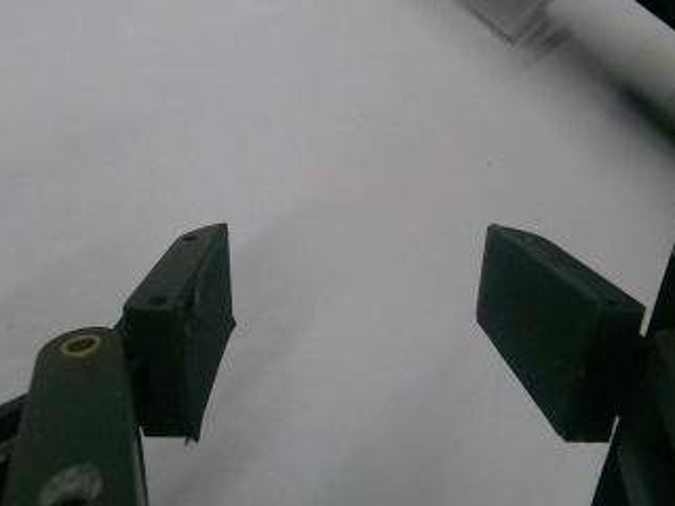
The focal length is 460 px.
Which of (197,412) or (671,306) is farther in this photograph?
(671,306)

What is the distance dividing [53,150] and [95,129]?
1.8cm

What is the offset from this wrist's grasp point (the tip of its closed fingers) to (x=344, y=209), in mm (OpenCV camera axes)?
(0, -21, 90)

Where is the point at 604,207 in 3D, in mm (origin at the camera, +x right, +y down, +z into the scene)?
(157, -27, 279)

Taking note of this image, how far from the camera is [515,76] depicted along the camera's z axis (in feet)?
1.028

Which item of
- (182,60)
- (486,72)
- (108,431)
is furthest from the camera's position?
(486,72)

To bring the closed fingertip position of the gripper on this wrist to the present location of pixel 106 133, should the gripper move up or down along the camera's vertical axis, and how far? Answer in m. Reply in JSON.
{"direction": "up", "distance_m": 0.049}

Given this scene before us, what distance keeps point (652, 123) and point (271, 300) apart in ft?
1.117

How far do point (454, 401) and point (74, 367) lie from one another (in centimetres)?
14.7

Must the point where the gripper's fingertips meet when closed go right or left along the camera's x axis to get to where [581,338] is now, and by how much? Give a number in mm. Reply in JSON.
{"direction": "right", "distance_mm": 36}

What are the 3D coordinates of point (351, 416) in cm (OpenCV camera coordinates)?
(0.5, 5.7, 15.9)

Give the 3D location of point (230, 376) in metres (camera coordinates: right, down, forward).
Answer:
(-0.035, 0.041, 0.150)

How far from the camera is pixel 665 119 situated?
367 millimetres

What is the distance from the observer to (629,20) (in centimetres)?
43.5

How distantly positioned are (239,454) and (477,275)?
13.1cm

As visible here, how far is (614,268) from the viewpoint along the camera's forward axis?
0.256m

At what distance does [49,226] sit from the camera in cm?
14.9

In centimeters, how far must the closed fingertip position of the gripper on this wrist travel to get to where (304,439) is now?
7.1

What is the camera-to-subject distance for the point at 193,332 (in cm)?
7.7

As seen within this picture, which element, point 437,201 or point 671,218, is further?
point 671,218

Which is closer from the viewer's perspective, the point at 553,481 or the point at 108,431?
the point at 108,431

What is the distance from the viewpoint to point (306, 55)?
243mm

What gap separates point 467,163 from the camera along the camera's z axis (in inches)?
9.85

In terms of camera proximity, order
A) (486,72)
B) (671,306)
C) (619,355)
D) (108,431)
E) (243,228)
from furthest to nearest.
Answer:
(486,72) > (671,306) > (243,228) > (619,355) > (108,431)

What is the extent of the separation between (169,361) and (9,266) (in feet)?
0.337

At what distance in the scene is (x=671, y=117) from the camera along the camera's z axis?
1.220 ft

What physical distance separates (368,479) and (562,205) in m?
0.191
